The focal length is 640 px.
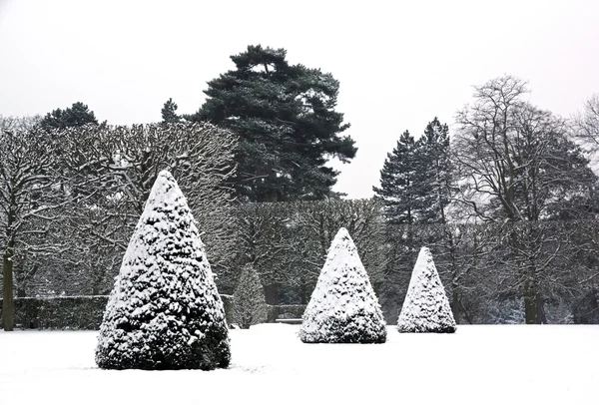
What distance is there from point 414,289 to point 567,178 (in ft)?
58.5

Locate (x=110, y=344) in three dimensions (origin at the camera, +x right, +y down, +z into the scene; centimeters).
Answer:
(-264, 199, 901)

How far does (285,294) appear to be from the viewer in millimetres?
44531

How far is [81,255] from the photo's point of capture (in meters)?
28.5

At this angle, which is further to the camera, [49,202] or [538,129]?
[538,129]

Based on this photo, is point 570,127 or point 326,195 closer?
point 570,127

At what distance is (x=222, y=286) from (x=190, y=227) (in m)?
26.2

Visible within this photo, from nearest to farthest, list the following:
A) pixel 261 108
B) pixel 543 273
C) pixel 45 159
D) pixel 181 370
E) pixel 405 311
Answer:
pixel 181 370, pixel 405 311, pixel 45 159, pixel 543 273, pixel 261 108

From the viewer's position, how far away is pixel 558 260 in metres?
31.8

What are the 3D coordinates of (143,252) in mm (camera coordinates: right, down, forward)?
(-2302, 743, 9492)

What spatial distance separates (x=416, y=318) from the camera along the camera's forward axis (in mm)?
19984

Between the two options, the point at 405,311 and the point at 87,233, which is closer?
the point at 405,311

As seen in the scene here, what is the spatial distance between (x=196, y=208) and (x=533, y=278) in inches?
668

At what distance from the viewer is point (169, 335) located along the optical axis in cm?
887

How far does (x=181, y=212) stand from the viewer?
1002 cm

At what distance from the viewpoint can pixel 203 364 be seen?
9.02m

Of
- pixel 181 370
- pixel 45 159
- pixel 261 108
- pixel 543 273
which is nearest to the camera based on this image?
pixel 181 370

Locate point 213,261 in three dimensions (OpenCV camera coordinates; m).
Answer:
(-3.78, 2.60, 28.22)

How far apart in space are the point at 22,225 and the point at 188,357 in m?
19.3

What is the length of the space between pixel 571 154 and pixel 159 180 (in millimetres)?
34464

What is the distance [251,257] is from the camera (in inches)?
1336

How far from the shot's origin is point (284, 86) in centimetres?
4109

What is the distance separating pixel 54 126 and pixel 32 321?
26260 mm
